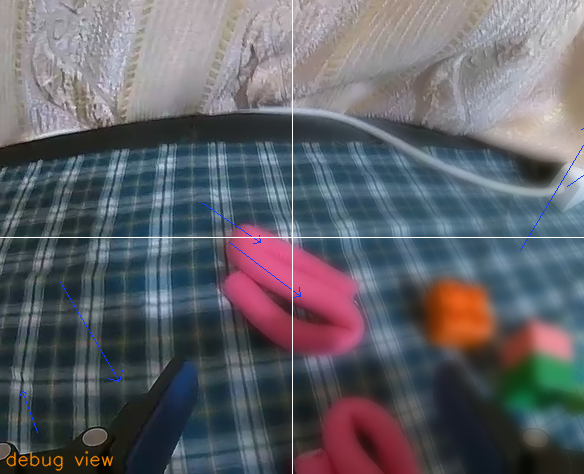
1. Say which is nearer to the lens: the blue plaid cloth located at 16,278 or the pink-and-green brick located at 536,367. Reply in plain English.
Between the blue plaid cloth located at 16,278 and the pink-and-green brick located at 536,367, the one more in the foreground is the pink-and-green brick.
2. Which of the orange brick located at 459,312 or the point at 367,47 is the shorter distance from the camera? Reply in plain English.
Weighing the orange brick located at 459,312 against the point at 367,47 for camera distance, the nearer is the orange brick located at 459,312.
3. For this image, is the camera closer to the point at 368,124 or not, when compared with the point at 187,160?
No
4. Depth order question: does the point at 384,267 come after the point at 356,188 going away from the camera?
No
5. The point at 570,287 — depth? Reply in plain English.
From the lens, the point at 570,287 is about 22.4 cm away.
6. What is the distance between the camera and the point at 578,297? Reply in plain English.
The image puts the point at 578,297 at a depth of 21.8 cm.
